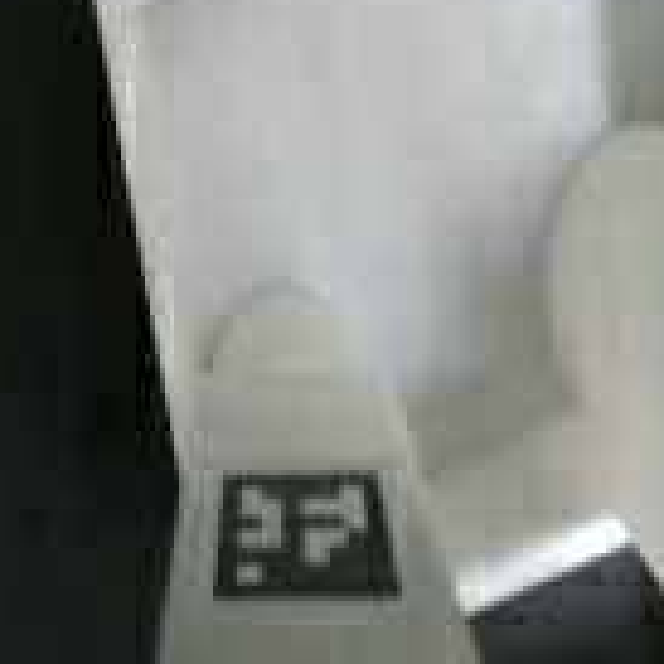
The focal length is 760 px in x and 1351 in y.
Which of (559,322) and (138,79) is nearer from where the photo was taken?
(138,79)

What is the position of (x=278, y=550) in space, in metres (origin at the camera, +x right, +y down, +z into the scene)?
(-0.006, 0.013, 0.081)

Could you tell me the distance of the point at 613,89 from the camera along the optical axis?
5.86 inches

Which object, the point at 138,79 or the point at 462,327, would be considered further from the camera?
the point at 462,327

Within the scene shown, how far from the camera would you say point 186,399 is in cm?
11.4

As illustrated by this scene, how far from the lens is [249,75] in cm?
14.0

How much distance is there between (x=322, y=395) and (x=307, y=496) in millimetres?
18

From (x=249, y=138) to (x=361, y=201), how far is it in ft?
0.072

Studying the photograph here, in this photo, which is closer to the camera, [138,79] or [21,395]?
[138,79]

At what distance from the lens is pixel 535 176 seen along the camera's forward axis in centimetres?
15.0

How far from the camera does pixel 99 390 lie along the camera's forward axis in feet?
0.479

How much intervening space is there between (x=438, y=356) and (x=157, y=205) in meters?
0.059

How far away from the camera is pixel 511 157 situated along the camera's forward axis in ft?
0.487

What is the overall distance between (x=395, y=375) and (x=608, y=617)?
0.056 m

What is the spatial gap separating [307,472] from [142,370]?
64 mm

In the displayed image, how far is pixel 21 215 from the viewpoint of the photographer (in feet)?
0.457

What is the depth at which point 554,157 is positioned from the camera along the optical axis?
0.491ft

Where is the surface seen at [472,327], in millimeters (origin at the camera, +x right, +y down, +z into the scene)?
(27, 0, 153)

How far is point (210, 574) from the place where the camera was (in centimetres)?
7.8

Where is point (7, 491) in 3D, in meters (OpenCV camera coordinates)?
(-0.064, 0.018, 0.147)
